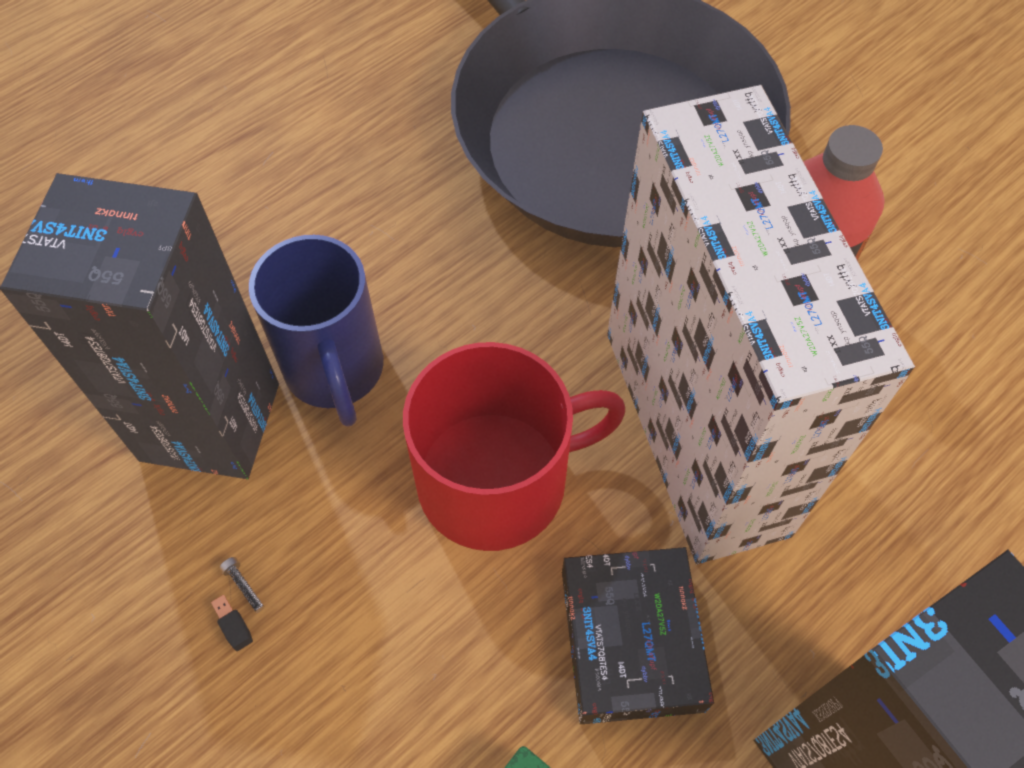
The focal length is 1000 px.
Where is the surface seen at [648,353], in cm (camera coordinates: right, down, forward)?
(7.9, -1.8, 58.3)

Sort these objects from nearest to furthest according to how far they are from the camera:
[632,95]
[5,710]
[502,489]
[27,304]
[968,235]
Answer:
[27,304]
[502,489]
[5,710]
[968,235]
[632,95]

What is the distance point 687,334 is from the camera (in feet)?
1.654

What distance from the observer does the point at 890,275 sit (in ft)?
2.277

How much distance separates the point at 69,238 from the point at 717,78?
49.8 cm

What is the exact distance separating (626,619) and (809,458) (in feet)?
0.461

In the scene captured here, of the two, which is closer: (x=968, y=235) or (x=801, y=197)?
(x=801, y=197)

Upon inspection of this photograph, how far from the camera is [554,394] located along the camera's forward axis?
56.8 centimetres

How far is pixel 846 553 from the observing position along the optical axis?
59.9 centimetres

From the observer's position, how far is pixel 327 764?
0.543m

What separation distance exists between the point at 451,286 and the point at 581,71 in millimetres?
219

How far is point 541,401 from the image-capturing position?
0.594 metres

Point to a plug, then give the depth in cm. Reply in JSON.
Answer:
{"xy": [232, 624], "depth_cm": 56.7}

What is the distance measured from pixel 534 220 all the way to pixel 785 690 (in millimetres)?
344

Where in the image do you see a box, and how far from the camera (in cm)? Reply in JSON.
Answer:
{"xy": [743, 324], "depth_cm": 42.8}

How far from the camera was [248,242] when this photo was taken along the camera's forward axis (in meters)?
0.708

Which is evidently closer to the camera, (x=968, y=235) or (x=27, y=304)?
(x=27, y=304)

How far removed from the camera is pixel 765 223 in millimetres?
453

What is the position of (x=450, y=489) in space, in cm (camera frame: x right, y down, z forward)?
(-3.2, 5.5, 52.6)
